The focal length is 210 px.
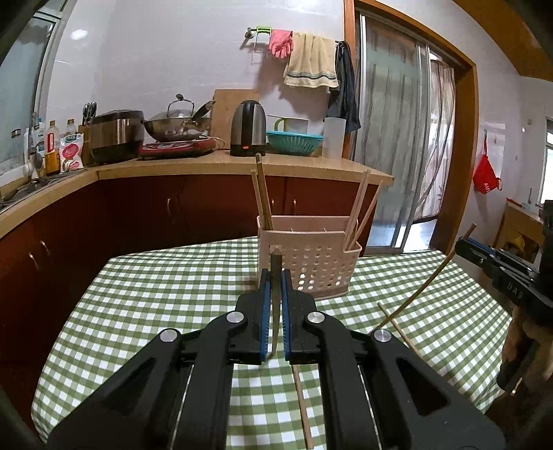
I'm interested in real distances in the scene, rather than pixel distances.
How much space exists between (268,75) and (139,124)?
2.450ft

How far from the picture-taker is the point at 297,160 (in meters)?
0.801

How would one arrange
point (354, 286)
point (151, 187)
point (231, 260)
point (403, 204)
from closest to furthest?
point (354, 286) < point (231, 260) < point (151, 187) < point (403, 204)

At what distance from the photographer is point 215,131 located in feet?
3.479

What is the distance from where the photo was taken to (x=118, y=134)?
0.664m

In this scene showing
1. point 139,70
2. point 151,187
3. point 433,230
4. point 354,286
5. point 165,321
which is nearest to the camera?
point 165,321

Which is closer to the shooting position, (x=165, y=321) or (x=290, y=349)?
(x=290, y=349)

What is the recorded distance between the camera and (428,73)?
42.89 inches

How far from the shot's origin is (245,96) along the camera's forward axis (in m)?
1.025

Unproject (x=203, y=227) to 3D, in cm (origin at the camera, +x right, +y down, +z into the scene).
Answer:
(-26.0, 1.5, 73.3)

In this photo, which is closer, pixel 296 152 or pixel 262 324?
pixel 262 324

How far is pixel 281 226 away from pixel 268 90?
1.019 meters

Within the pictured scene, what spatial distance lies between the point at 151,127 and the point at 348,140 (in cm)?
107.5

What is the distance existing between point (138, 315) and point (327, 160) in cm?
89.1

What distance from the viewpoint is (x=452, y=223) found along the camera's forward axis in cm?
161.2

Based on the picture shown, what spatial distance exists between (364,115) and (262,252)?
152.8 centimetres

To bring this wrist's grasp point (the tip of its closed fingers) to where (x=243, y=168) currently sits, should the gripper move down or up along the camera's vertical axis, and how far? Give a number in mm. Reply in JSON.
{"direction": "up", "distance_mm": 208}

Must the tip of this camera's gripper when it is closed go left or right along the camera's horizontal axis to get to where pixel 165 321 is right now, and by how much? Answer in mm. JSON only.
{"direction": "left", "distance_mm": 186}

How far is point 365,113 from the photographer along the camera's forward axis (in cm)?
137.1

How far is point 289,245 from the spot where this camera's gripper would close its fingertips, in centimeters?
19.6

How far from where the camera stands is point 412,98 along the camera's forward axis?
4.299 feet

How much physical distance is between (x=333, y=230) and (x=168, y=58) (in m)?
1.347

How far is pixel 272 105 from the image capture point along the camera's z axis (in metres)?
1.087

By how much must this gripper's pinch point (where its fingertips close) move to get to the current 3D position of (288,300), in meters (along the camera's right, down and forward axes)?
(0.006, 0.000, -0.040)

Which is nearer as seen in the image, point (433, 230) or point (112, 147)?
point (112, 147)

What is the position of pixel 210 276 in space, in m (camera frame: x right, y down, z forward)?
(-0.139, 0.112, 0.425)

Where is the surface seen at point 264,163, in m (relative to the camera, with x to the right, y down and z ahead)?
(-0.038, -0.194, 0.670)
